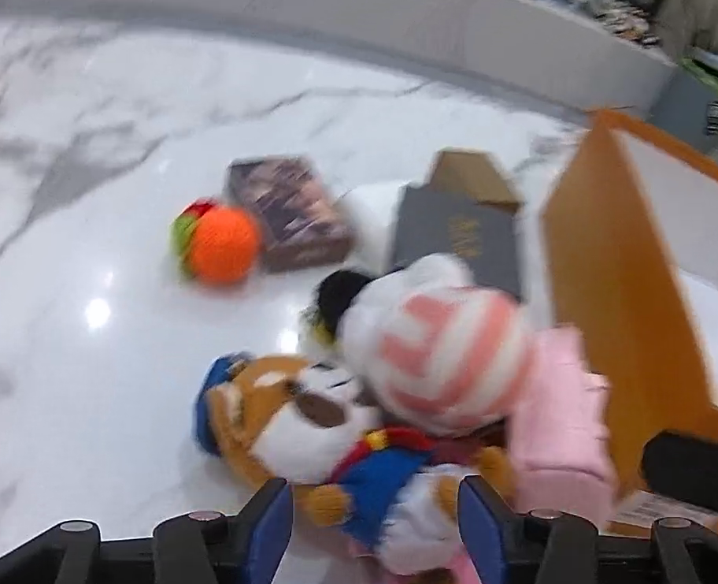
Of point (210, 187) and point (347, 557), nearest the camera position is point (347, 557).
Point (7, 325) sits 25.8 cm from the camera.
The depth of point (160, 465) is 23.7 cm.
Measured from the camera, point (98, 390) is 25.1 cm away.
